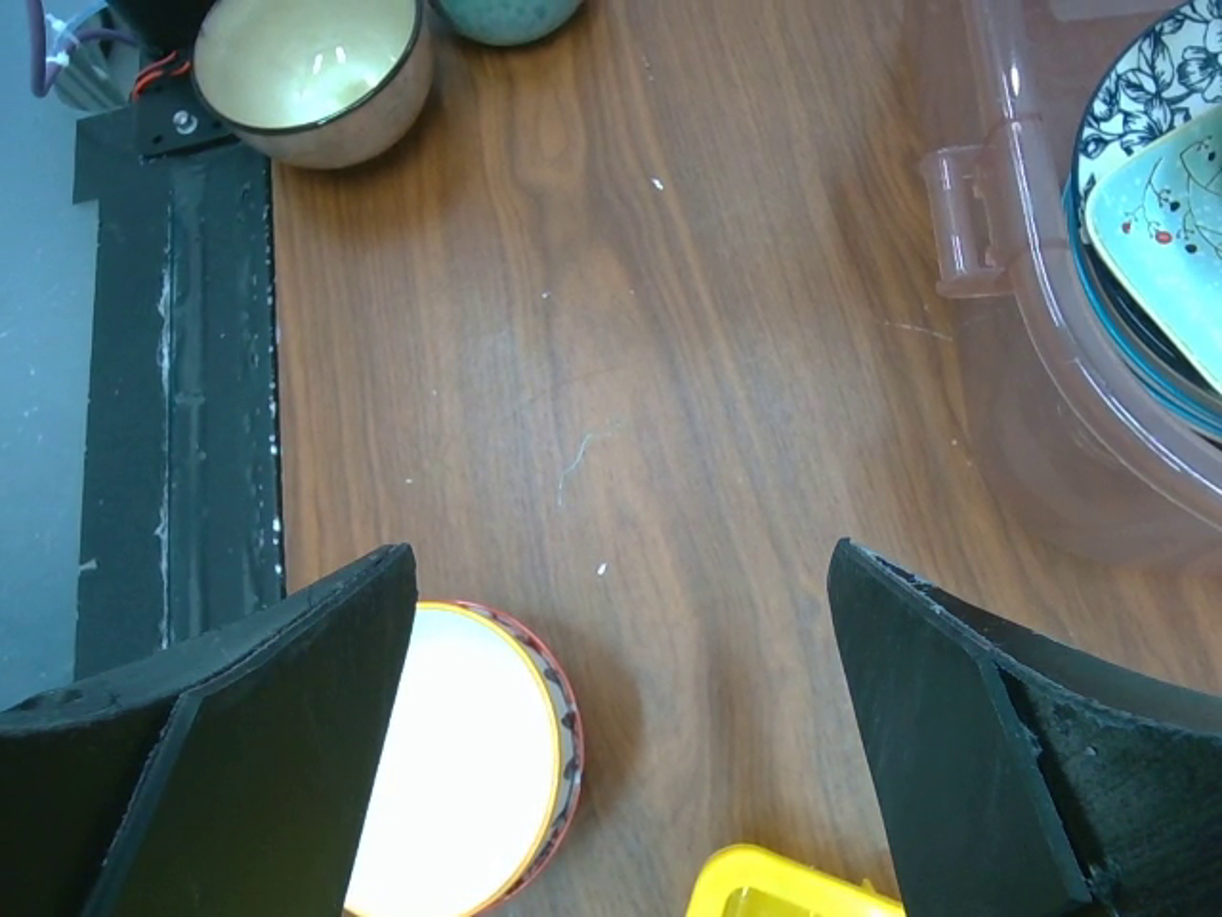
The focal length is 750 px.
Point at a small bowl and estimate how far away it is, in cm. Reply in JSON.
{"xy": [319, 81], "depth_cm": 44.2}
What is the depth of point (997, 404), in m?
0.34
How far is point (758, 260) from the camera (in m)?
0.39
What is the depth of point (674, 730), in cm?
33.2
